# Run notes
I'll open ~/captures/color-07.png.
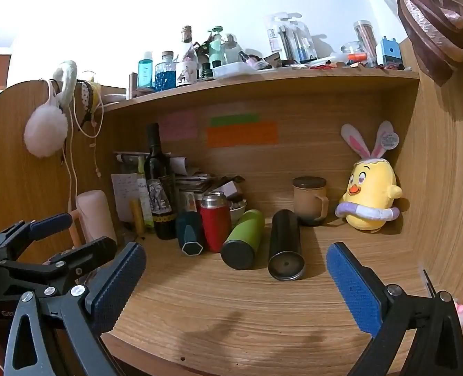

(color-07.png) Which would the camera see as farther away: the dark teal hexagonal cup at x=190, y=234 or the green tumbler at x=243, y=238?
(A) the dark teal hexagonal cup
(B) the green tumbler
(A) the dark teal hexagonal cup
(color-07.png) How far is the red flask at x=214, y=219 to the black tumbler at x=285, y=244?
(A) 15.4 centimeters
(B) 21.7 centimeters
(A) 15.4 centimeters
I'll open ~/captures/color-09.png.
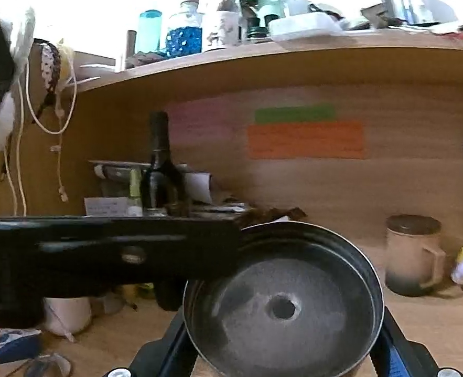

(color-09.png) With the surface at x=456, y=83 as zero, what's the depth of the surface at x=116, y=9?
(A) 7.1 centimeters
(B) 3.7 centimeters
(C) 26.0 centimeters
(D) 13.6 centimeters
(C) 26.0 centimeters
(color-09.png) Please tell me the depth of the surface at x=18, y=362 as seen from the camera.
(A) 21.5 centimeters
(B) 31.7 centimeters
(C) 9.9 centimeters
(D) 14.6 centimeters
(B) 31.7 centimeters
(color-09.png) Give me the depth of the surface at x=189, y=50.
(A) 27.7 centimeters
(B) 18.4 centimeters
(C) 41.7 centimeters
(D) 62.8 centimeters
(C) 41.7 centimeters
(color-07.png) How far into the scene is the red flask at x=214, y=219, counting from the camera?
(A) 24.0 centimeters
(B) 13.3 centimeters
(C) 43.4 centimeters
(C) 43.4 centimeters
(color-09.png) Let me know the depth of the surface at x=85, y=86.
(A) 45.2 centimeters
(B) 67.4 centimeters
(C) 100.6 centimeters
(A) 45.2 centimeters
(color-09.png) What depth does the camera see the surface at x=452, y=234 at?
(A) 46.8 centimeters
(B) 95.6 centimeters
(A) 46.8 centimeters
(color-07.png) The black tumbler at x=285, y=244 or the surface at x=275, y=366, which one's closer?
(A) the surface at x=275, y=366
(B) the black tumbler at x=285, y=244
(A) the surface at x=275, y=366
